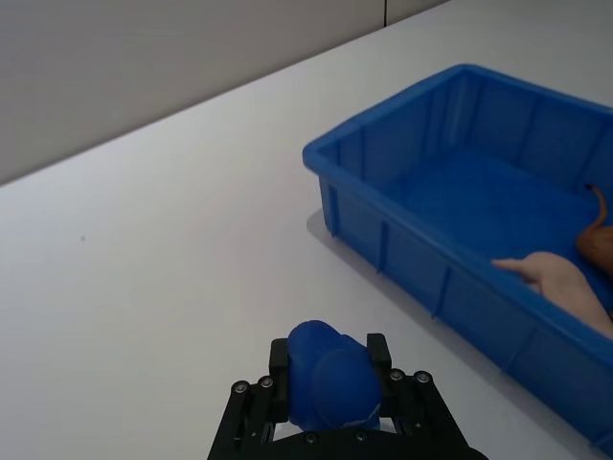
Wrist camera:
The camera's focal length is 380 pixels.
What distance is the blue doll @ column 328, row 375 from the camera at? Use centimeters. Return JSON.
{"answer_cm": 14.0}
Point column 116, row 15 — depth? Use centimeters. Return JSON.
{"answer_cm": 37.2}
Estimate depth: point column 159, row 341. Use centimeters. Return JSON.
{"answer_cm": 24.1}
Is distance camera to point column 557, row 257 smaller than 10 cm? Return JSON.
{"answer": false}
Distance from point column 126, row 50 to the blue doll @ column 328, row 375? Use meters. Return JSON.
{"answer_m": 0.401}
